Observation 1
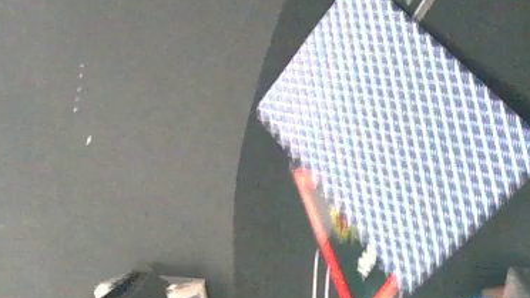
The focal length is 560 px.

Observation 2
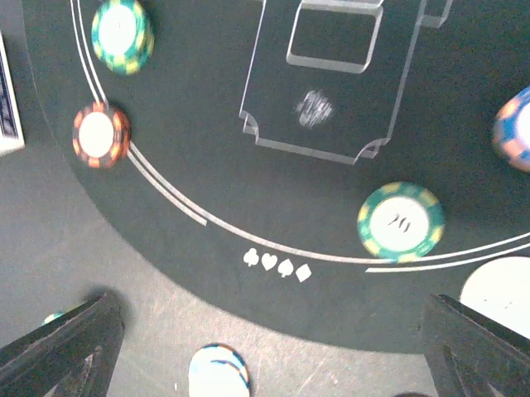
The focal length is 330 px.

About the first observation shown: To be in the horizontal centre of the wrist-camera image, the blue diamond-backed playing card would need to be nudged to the left.
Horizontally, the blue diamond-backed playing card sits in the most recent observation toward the left.
